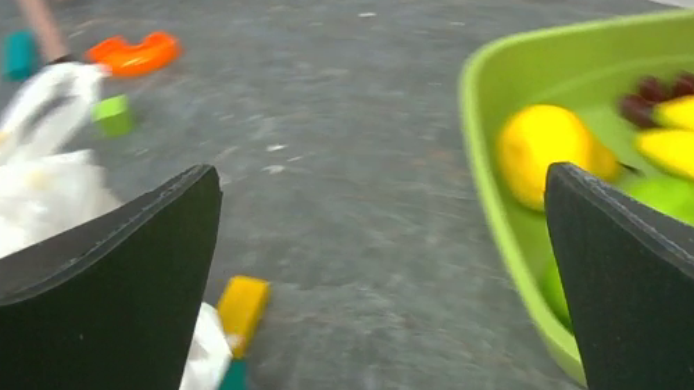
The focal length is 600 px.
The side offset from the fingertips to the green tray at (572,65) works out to 0.15 m right.
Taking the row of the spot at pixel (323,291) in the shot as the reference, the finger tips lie above it.
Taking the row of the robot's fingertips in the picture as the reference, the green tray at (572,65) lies above it.
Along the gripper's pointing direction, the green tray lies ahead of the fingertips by 0.25 m.
